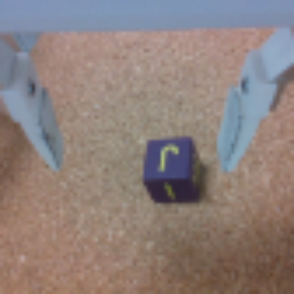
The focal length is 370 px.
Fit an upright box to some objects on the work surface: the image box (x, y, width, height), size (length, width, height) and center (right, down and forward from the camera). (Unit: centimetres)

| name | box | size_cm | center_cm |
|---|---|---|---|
| purple cube | [144, 136, 56, 67] | [3.7, 3.5, 3.2] | [2.0, 1.8, 27.1] |

